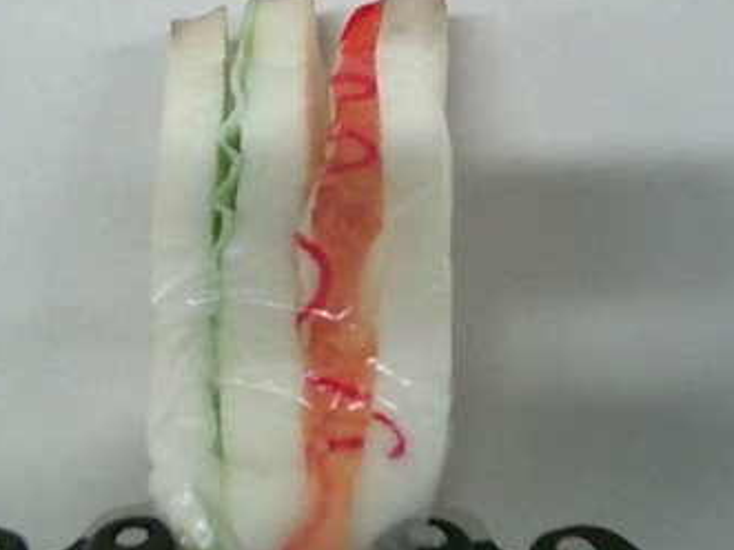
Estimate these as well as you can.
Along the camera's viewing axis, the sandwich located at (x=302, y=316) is 12 cm out.
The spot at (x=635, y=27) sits 18 cm from the camera.
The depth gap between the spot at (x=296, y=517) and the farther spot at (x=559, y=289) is 8 cm.
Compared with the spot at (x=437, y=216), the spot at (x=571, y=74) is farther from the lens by 6 cm.
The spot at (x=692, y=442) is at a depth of 20 cm.
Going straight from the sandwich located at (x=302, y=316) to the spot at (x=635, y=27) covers 11 cm.
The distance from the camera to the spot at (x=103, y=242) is 20 cm.
